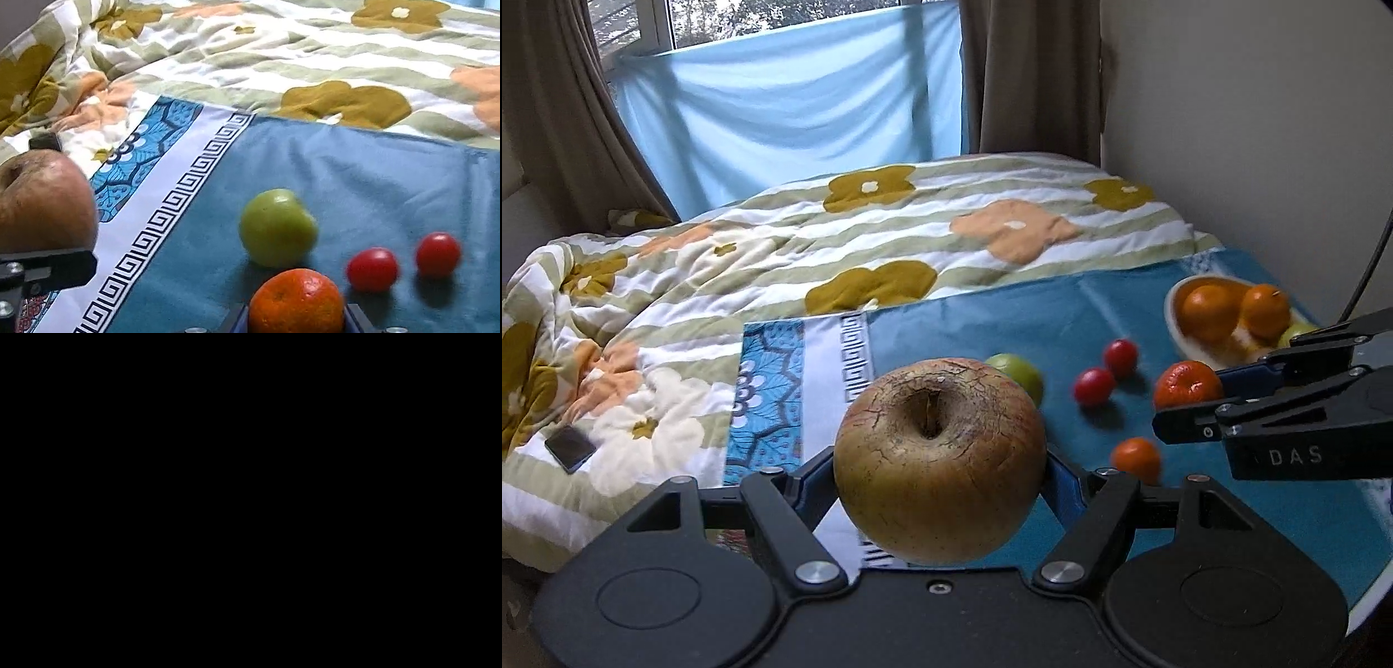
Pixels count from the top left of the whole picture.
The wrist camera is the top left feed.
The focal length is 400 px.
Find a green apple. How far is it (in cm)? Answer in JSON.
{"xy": [277, 226], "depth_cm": 25.8}
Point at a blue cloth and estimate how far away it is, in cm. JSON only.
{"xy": [394, 169], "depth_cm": 34.0}
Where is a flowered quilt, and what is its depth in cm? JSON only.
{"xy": [341, 46], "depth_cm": 92.9}
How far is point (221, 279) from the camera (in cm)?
28.5
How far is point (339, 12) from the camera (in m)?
1.068
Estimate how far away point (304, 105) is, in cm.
76.8
